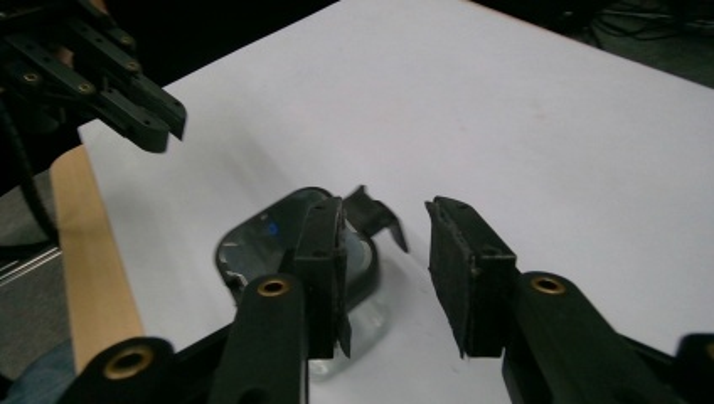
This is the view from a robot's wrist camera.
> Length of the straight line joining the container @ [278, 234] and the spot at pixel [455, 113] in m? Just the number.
0.238
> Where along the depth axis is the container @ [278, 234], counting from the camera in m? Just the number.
0.205
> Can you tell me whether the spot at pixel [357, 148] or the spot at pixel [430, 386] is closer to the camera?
spot at pixel [430, 386]
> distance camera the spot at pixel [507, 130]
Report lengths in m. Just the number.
0.341
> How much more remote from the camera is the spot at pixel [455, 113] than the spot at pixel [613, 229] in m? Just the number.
0.097
